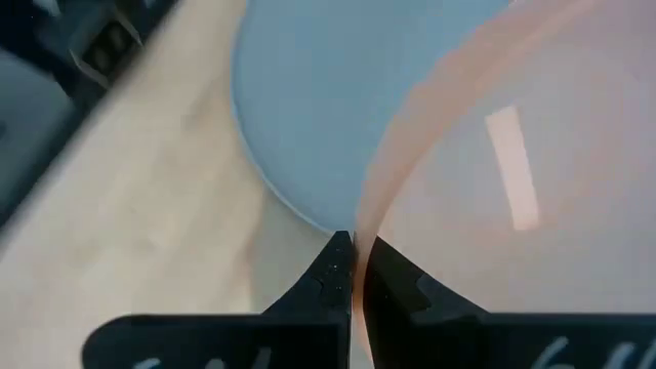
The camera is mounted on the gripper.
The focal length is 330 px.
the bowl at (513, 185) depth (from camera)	13.4 centimetres
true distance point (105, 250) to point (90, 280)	2.3 centimetres
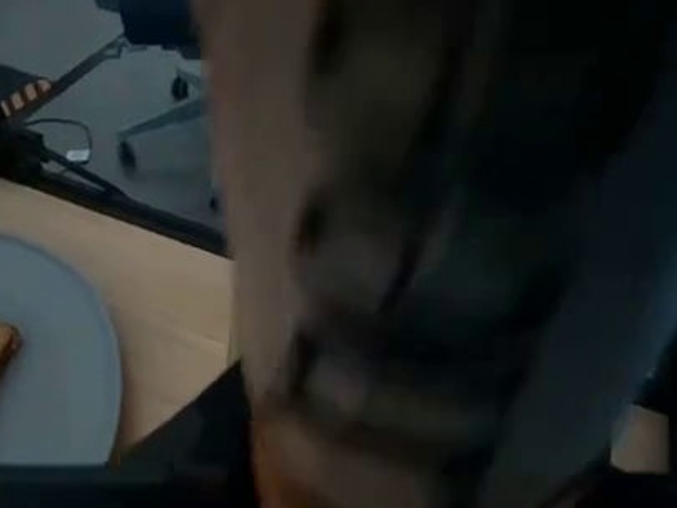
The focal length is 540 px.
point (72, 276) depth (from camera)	30.4 centimetres
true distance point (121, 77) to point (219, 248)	187.0 centimetres
